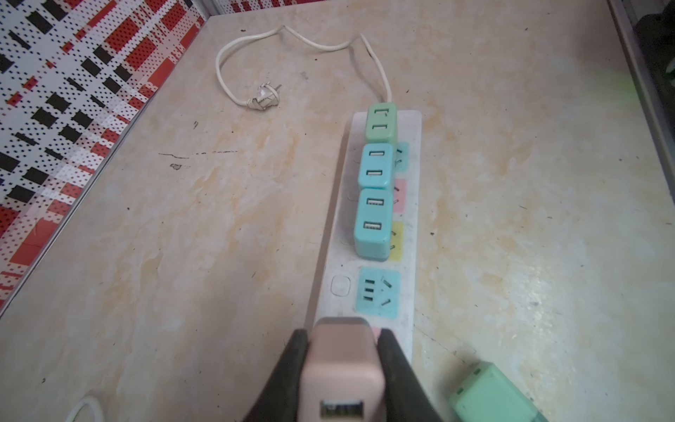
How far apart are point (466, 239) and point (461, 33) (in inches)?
11.56

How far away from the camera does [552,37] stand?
301 millimetres

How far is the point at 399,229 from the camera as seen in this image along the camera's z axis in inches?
8.27

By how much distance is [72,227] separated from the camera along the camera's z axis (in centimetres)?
35.1

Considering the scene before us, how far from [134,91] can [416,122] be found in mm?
560

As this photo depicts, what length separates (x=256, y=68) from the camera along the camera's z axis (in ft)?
1.370

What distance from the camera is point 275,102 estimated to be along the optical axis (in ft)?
1.163

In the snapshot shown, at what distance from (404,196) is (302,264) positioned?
0.121 meters

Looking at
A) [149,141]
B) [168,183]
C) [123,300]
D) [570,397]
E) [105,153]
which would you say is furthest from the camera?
[105,153]

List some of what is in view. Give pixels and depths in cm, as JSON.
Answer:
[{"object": "pale pink cube plug", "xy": [343, 368], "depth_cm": 6.9}, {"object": "white plastic power strip", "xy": [340, 255], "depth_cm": 21.1}]

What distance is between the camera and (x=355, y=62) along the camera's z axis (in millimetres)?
366

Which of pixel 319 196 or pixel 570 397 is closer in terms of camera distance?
pixel 570 397

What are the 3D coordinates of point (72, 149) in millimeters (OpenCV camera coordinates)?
(-464, -95, 409)

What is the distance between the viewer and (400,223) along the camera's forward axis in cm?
21.2

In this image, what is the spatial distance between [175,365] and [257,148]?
0.249m

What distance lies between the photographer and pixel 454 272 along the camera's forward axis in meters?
0.214

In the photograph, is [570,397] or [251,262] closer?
[570,397]

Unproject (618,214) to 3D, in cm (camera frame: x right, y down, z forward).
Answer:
(24.0, 0.5, 20.4)
